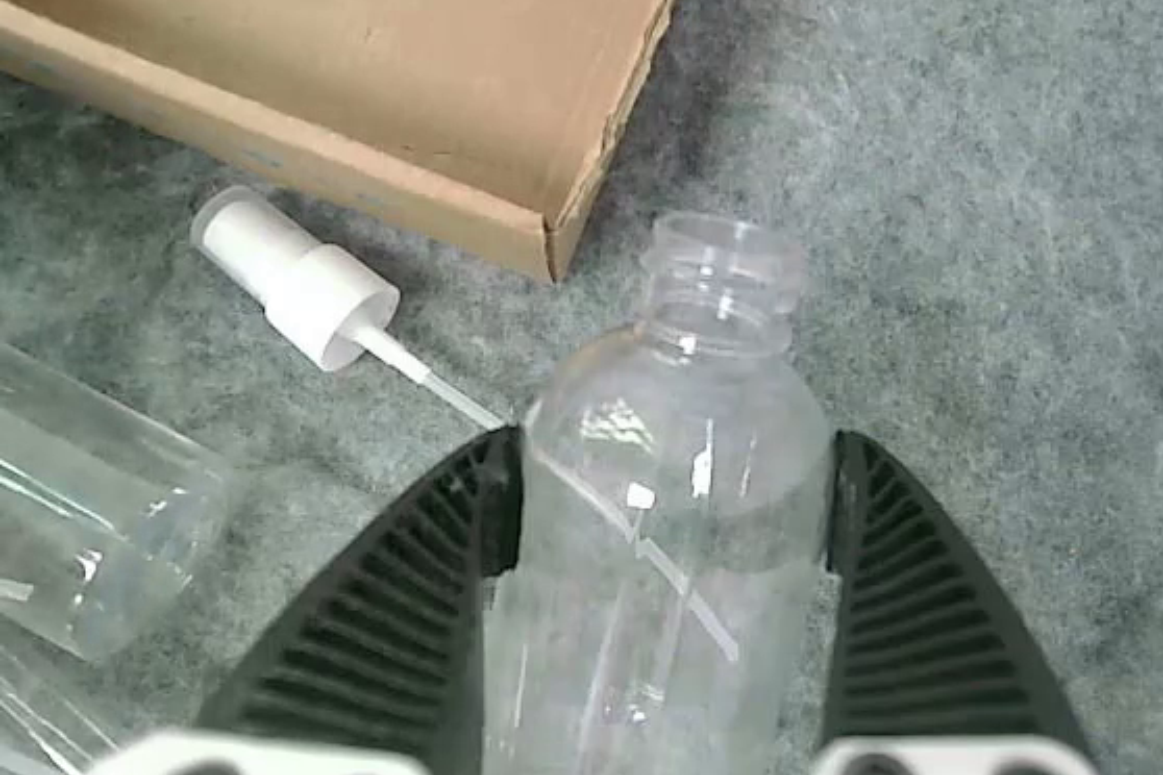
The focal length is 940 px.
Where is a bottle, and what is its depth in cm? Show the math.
Location: (113, 503)
Endpoints: (17, 622), (126, 408)
Apparent span = √((126 − 17)² + (622 − 408)²) = 240 px
Physical span ≈ 4.8 cm
Depth = focal length × physical span ÷ apparent span = 940 × 4.8 ÷ 240 = 18.8 cm
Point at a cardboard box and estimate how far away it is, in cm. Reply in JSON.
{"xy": [401, 13], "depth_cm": 22.1}
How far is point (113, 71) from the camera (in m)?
0.166
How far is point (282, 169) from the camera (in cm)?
19.3
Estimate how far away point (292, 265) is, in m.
0.198
